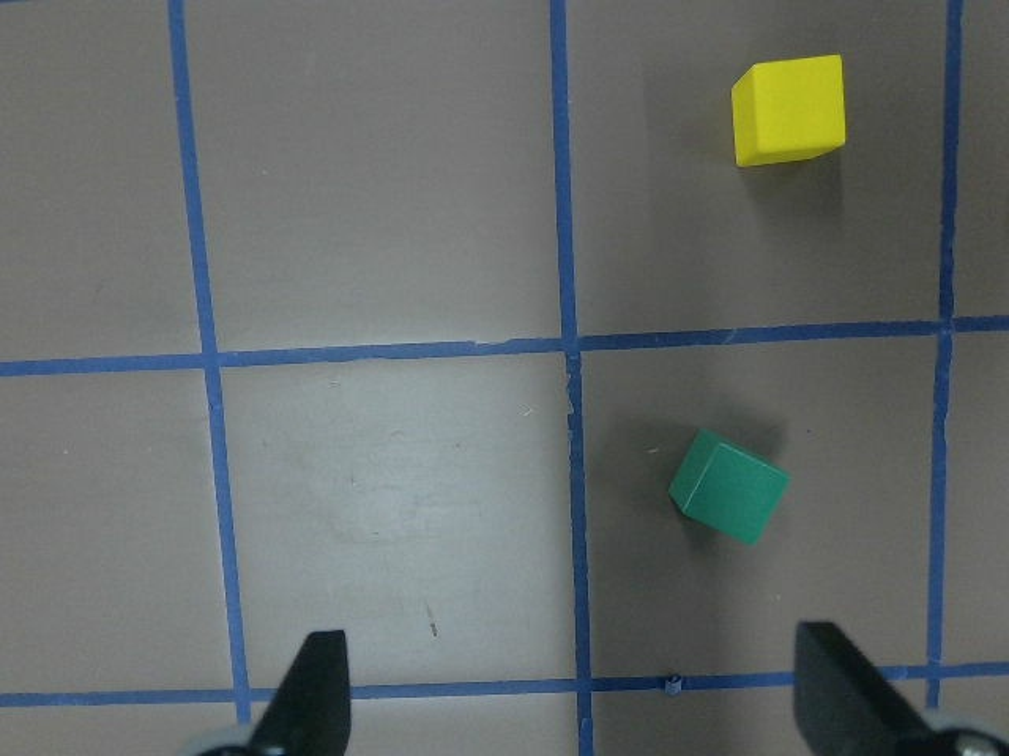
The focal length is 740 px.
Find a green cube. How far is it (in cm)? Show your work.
Position in the image: (729, 487)
Edges: (681, 464), (771, 513)
Apparent span = sqrt((771 - 681)^2 + (513 - 464)^2) = 102 px
Actual span: about 6.2 cm
Distance = focal length * actual span / apparent span = 740 * 6.2 / 102 = 45.0 cm
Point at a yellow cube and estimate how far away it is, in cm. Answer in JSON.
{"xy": [789, 109], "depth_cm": 41.3}
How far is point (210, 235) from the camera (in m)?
0.478
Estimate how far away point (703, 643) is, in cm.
51.4
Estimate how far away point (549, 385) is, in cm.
48.9
